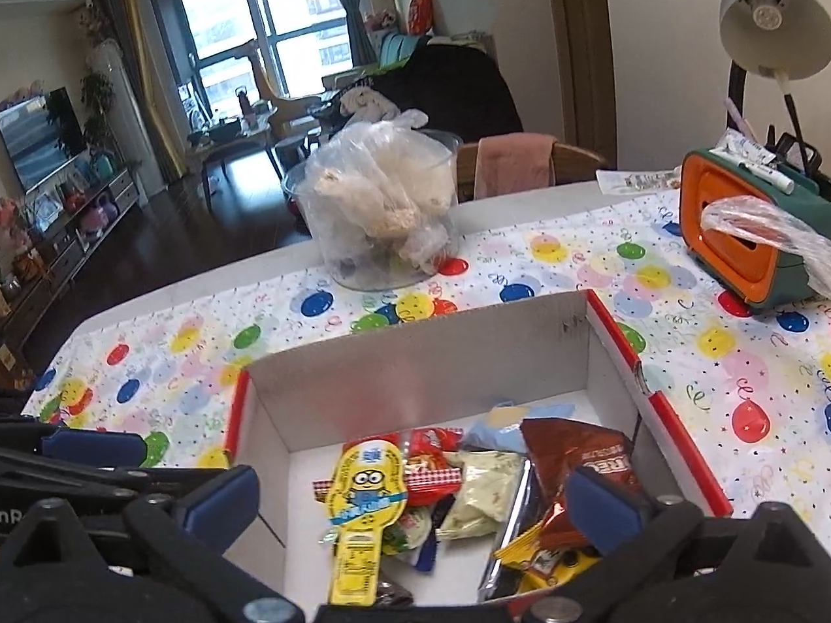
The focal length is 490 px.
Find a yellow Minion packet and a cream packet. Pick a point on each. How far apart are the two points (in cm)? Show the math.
Yellow Minion packet: at (362, 501), depth ≈ 30.1 cm
Cream packet: at (479, 487), depth ≈ 31.9 cm
Difference in the image plane ≈ 7.7 cm
Depth difference = 31.9 - 30.1 = 1.8 cm
Distance = √(difference in the image plane² + depth difference²) = √(7.7² + 1.8²) = 7.9 cm
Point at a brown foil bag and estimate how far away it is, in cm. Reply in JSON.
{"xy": [583, 449], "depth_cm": 27.1}
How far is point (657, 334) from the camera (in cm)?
45.3
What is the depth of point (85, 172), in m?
3.393
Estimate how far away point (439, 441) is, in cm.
38.5
